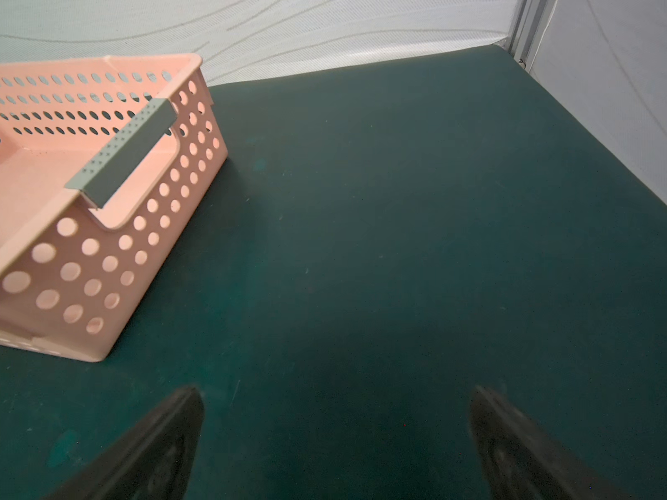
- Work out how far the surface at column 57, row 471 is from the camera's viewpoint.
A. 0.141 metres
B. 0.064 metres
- A. 0.141 metres
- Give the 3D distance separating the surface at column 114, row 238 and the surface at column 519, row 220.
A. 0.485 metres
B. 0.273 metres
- B. 0.273 metres
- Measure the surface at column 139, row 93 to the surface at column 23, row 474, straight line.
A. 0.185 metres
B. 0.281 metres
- B. 0.281 metres
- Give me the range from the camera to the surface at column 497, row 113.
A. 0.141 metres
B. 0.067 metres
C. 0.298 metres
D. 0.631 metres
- C. 0.298 metres
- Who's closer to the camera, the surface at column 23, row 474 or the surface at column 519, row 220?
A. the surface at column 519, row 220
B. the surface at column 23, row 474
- B. the surface at column 23, row 474
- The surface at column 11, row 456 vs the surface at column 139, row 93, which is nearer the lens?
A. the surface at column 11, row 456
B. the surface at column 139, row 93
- A. the surface at column 11, row 456
